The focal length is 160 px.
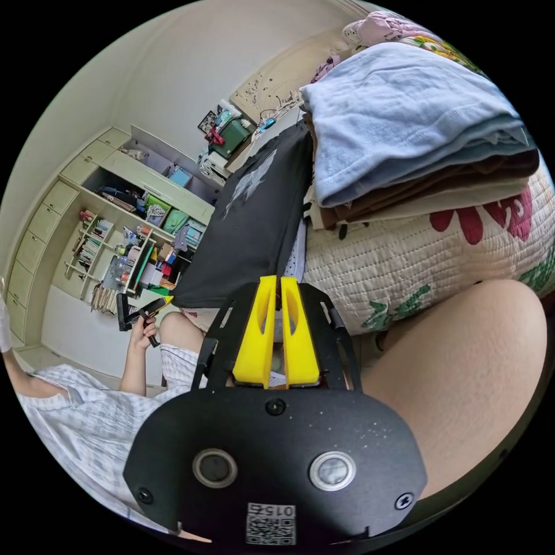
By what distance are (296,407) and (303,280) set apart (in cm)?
27.2

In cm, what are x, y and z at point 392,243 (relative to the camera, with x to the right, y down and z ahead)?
(17.7, -5.9, 20.7)

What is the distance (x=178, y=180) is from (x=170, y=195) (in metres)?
0.527

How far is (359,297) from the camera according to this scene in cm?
26.6

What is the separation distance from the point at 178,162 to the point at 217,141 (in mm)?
1284

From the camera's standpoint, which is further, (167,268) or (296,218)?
(167,268)

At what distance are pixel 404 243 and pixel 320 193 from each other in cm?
14.6

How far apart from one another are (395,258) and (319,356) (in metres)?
0.227

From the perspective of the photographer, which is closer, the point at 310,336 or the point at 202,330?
the point at 310,336

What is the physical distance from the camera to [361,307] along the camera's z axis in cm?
27.6

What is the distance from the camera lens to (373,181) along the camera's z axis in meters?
0.156

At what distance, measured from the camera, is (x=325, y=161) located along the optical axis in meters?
0.193

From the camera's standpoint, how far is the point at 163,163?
7.992 feet

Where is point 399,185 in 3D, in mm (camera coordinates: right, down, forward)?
(161, -127, 154)

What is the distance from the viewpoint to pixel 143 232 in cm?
216.2

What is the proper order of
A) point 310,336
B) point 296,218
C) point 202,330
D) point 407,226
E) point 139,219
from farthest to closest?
point 139,219
point 202,330
point 296,218
point 407,226
point 310,336

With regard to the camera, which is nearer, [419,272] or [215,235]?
[419,272]

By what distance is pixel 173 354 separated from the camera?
58.9cm

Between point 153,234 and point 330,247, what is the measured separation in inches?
121.18

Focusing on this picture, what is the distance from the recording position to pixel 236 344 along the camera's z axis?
0.071 meters

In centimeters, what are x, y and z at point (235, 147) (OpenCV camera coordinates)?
(-67.1, -217.2, 203.2)

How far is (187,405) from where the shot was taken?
4.2 centimetres

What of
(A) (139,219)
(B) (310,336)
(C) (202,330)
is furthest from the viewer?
(A) (139,219)
